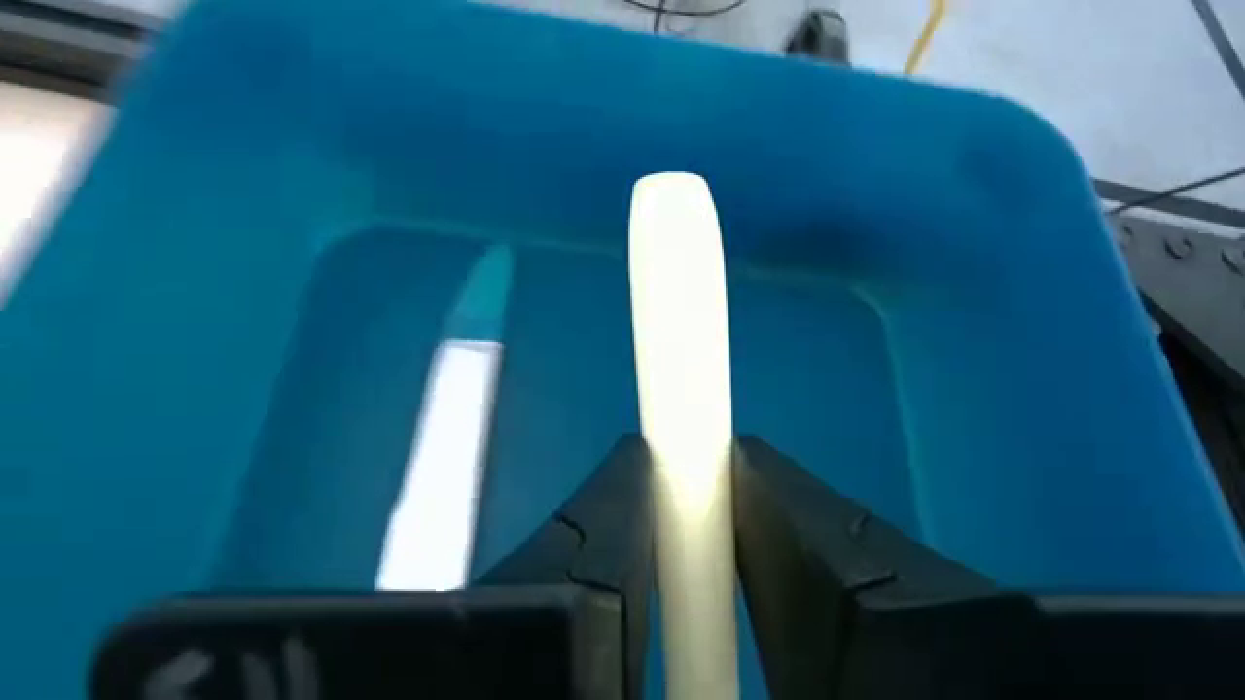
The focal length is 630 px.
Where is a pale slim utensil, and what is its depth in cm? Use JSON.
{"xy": [440, 467], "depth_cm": 15.3}
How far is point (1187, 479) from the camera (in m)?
0.13
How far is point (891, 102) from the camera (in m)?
0.16
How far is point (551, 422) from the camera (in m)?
0.16
